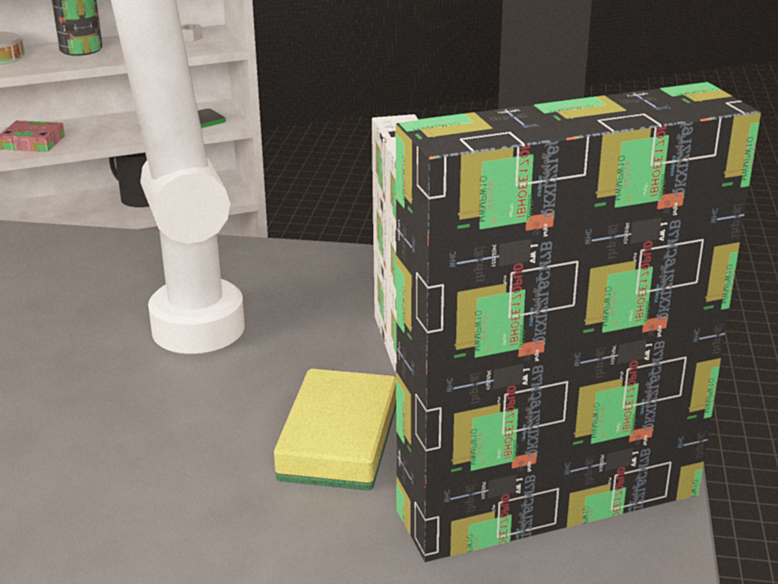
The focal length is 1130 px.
- Camera distance of the sponge seen at <336, 430> in centimeters?
- 78.2cm
- Camera distance of the box seen at <561, 308> in centimeters?
- 64.4cm
- Camera distance of the surface at <660, 377> in centimeters?
- 69.5cm
- Camera distance of the surface at <226, 239> in centimeters?
- 109.5cm
- Camera distance of the surface at <710, 167> in centimeters?
- 63.2cm
- Camera distance of the surface at <465, 385> in centimeters?
- 64.8cm
